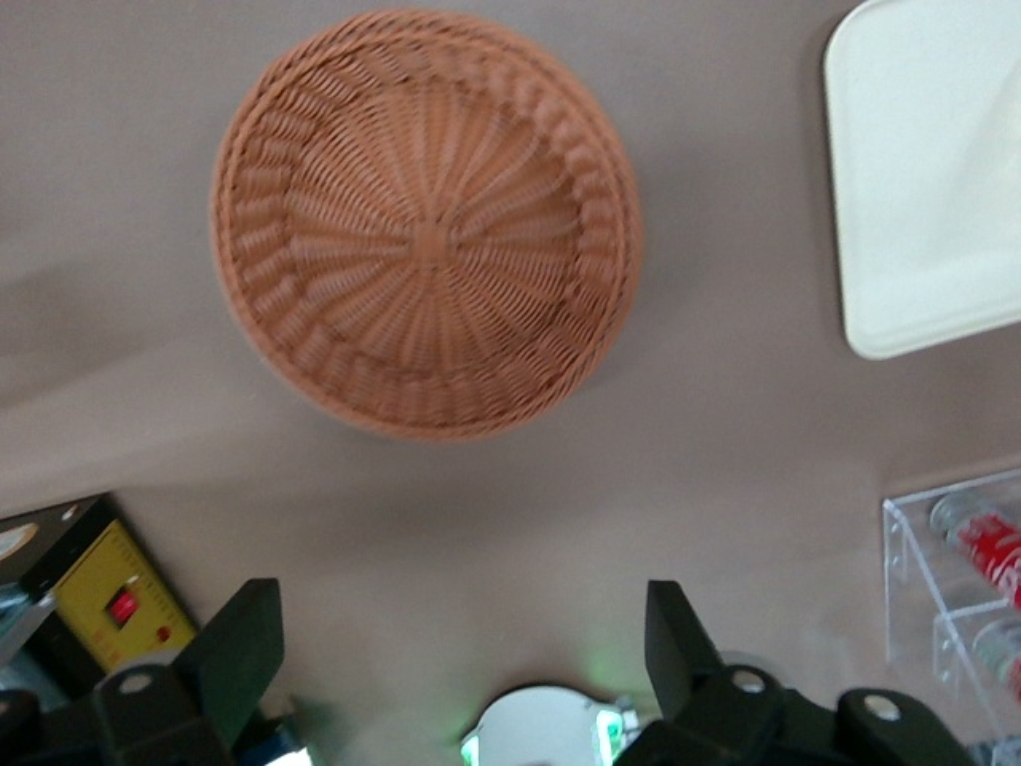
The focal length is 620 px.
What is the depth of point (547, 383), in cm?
47.7
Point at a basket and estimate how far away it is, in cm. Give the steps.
Position in the image: (426, 222)
Edges: (212, 225), (640, 225)
Size in the image = 640 - 212 = 428 px
Real size ≈ 28.7 cm
Distance from the camera = focal length · real size / size in the image = 620 · 28.7 / 428 = 41.6 cm
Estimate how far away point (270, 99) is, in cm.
38.3
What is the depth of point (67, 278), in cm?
48.2
